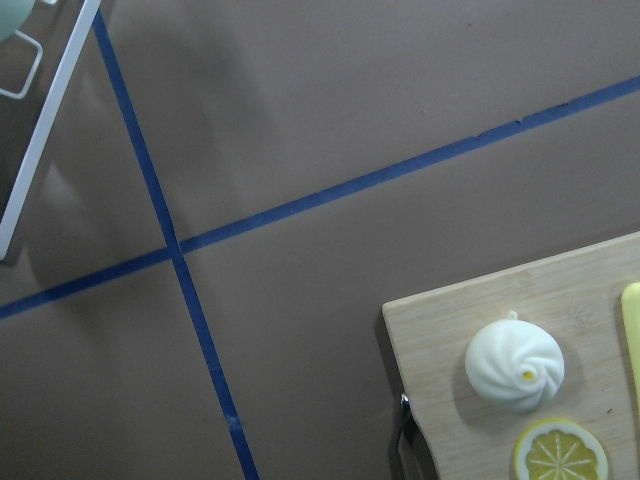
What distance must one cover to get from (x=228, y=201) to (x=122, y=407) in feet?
0.568

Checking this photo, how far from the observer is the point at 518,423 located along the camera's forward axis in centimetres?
30.8

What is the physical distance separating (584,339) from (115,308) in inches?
13.04

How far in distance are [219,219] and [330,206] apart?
0.083 meters

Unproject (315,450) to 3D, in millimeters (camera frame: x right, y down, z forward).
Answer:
(-4, 150, 335)

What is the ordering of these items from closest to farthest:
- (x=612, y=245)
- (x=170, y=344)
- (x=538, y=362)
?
1. (x=538, y=362)
2. (x=612, y=245)
3. (x=170, y=344)

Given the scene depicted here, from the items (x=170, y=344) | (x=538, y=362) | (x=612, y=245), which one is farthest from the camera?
(x=170, y=344)

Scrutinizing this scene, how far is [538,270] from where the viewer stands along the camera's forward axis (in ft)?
1.020

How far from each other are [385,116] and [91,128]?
22.2cm

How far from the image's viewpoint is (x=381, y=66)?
1.106ft

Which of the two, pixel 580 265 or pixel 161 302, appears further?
pixel 161 302

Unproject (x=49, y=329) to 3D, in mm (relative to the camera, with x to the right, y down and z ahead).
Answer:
(-206, 66, 353)

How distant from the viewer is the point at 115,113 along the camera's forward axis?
352mm

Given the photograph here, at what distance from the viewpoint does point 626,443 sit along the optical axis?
303 millimetres

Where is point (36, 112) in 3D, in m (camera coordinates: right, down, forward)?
(-0.218, -0.100, 0.356)

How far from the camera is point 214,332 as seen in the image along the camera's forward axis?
0.343 m

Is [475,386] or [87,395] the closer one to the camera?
[475,386]

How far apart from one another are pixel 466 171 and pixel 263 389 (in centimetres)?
21.5

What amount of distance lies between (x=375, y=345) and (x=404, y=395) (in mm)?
39

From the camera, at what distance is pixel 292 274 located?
1.114 ft

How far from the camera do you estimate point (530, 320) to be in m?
0.310

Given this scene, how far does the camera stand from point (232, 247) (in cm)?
34.3

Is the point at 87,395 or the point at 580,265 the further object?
the point at 87,395
